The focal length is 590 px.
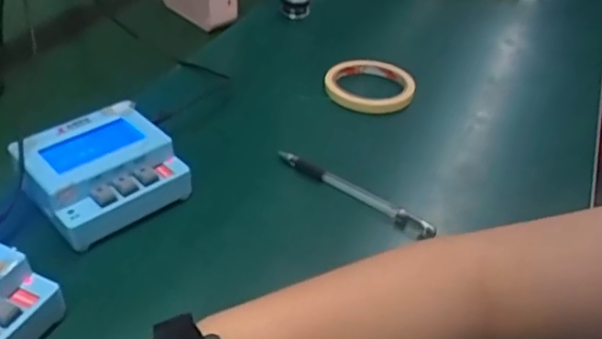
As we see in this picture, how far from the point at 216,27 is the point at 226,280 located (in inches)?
12.54

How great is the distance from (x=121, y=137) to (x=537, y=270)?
327 millimetres

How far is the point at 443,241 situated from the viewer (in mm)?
357

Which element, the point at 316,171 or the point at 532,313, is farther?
the point at 316,171

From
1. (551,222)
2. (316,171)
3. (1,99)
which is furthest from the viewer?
(1,99)

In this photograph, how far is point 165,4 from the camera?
81.0 centimetres

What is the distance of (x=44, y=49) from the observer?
0.73 meters

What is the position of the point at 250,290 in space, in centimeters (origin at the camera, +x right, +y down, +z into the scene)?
(-5.3, 12.8, 62.6)

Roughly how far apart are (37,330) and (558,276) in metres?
0.31

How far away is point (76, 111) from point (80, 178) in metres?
0.38

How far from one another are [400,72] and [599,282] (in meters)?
0.38

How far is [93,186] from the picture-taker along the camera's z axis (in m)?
0.44

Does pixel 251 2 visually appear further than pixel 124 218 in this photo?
Yes

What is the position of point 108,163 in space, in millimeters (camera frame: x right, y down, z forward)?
(-145, -5, 448)

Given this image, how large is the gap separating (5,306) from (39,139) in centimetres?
15.3

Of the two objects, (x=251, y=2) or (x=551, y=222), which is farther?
(x=251, y=2)

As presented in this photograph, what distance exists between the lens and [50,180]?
0.43 metres

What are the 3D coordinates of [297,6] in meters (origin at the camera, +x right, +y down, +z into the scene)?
(-0.005, -0.213, 0.761)

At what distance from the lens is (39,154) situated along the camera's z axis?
455 mm

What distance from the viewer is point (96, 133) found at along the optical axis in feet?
1.57

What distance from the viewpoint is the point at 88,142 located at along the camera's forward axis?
0.47 m

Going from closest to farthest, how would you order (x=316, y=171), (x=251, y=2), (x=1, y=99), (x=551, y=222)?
(x=551, y=222)
(x=316, y=171)
(x=1, y=99)
(x=251, y=2)

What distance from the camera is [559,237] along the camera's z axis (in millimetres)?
325
